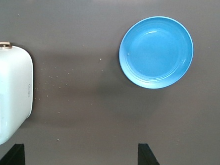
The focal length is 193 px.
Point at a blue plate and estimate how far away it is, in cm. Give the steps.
Pixel: (156, 52)
Edges: (119, 52), (193, 52)
Apparent size = 193 - 119 = 74 px
Real size ≈ 20.0 cm
Depth = focal length * real size / apparent size = 193 * 20.0 / 74 = 52.2 cm
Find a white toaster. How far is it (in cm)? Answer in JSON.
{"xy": [8, 80], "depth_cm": 42.4}
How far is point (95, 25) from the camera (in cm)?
53.1
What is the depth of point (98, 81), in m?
0.574
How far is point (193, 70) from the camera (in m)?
0.554
